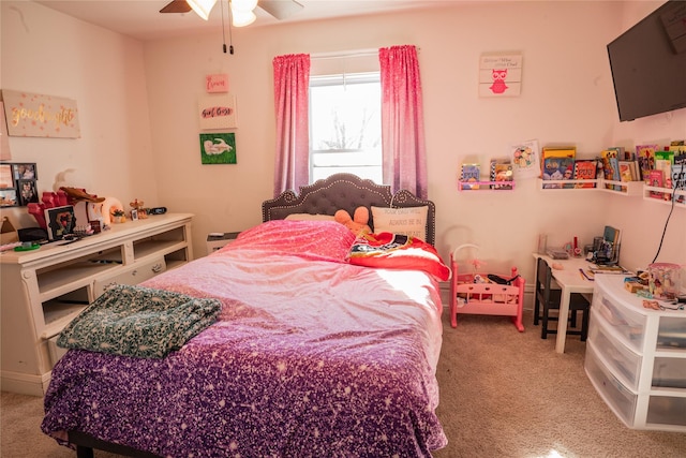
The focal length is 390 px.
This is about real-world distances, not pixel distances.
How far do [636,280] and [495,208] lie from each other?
4.24 feet

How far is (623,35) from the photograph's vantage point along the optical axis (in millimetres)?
2465

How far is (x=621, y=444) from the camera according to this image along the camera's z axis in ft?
6.25

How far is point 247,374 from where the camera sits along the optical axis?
152 cm

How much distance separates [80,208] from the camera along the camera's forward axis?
297cm

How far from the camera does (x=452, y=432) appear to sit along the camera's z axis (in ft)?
6.58

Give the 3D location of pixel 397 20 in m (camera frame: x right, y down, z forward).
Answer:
(0.46, -1.78, 3.35)

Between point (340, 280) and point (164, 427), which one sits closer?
point (164, 427)

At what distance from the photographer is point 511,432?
6.57 ft

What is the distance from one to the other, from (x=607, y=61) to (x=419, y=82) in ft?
4.74

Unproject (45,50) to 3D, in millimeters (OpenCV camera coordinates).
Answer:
(-2236, -1337, 2939)

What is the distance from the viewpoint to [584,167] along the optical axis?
3.13 metres

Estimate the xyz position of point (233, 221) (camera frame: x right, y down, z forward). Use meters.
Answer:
(-1.13, -0.08, 4.03)

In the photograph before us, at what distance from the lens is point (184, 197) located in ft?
13.4

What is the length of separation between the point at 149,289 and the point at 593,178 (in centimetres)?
327

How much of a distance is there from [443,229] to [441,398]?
1641mm

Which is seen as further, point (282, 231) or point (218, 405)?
point (282, 231)

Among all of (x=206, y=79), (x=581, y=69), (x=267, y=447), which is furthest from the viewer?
(x=206, y=79)

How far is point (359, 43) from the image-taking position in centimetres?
345

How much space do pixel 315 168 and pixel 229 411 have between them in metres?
2.67

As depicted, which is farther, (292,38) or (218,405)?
(292,38)

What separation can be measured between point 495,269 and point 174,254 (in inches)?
125

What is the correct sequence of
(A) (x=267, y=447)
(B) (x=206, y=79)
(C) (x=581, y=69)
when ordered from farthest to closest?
(B) (x=206, y=79)
(C) (x=581, y=69)
(A) (x=267, y=447)
